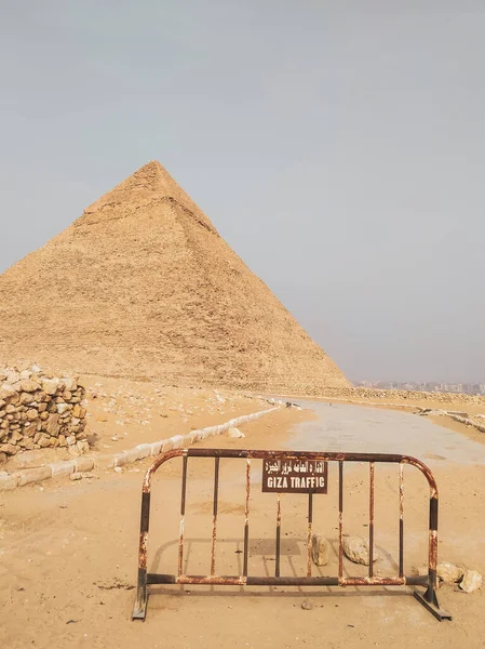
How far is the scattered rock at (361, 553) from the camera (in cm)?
389.6
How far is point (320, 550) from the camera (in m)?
3.801
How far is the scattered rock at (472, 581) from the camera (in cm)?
342.4
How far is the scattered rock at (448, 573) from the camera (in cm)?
353.9
